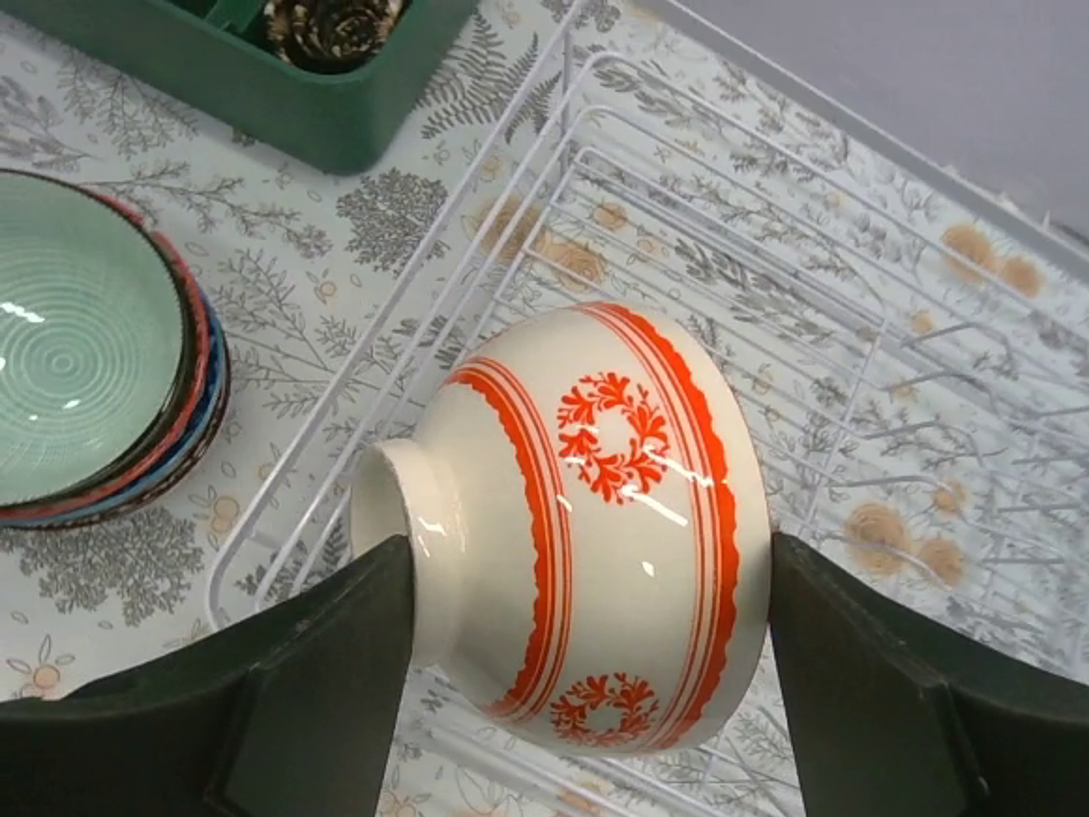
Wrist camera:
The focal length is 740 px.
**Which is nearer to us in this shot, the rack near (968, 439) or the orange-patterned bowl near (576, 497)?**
the orange-patterned bowl

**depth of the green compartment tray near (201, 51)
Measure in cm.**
31.3 centimetres

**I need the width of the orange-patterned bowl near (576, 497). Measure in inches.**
2.9 inches

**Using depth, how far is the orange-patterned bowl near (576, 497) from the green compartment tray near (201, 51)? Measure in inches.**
12.0 inches

